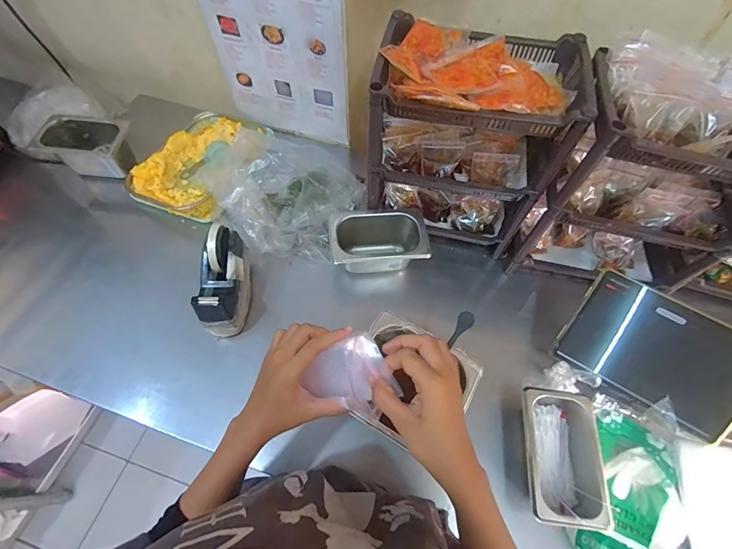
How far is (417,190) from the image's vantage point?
2.456 ft

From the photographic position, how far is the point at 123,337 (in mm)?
654

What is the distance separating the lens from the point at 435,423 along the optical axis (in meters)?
0.304

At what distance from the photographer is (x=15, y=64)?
1.090 meters

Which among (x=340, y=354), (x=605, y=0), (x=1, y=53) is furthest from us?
(x=1, y=53)

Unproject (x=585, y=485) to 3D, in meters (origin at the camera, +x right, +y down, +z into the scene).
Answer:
(0.321, 0.308, 0.516)

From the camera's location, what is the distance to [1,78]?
1.104 m

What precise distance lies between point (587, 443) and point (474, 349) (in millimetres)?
219

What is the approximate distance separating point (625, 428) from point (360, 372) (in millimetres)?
497

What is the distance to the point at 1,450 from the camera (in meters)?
1.202

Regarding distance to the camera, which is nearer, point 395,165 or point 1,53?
point 395,165

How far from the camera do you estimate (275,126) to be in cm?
89.4

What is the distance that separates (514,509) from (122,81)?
142.0cm

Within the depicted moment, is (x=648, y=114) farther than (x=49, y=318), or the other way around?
(x=49, y=318)

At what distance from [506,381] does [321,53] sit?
2.341ft

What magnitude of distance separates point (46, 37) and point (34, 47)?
7.65 inches

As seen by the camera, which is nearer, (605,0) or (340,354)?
(340,354)

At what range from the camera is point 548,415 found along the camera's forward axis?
1.850 ft

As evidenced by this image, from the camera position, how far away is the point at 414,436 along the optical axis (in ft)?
1.009

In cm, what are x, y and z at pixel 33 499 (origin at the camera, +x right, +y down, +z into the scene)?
(-114.2, 77.1, 123.7)

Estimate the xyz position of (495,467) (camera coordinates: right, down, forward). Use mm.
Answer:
(206, 307, 564)

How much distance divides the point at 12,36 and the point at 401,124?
4.120 feet

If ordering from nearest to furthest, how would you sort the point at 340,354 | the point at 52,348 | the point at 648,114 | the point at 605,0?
the point at 340,354
the point at 648,114
the point at 605,0
the point at 52,348
